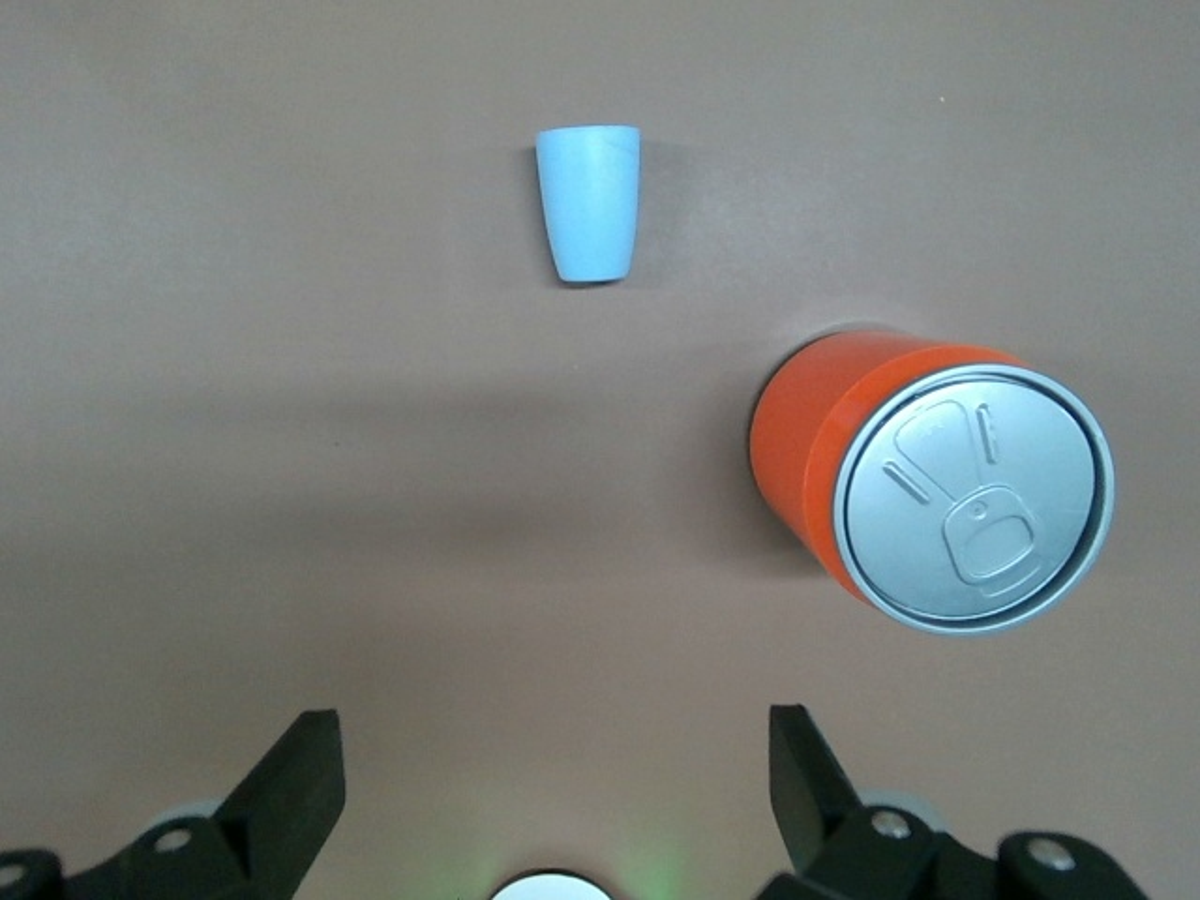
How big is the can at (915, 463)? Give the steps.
Actual size ≈ 25.1 cm
Edge pixels: (770, 377), (1089, 568)
Apparent size = √((1089 − 770)² + (568 − 377)²) = 372 px
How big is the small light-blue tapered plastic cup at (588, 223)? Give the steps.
Actual size ≈ 10.8 cm
Edge pixels: (588, 126), (588, 282)
Apparent size = 282 − 126 = 156 px
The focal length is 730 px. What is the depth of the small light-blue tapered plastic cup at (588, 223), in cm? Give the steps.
Depth = focal length × actual size ÷ apparent size = 730 × 10.8 ÷ 156 = 50.5 cm
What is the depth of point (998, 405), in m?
0.41
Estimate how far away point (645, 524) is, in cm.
63.5
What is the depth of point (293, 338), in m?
0.60
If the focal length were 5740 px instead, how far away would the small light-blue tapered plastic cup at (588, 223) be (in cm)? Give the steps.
Depth = focal length × actual size ÷ apparent size = 5740 × 10.8 ÷ 156 = 397.4 cm
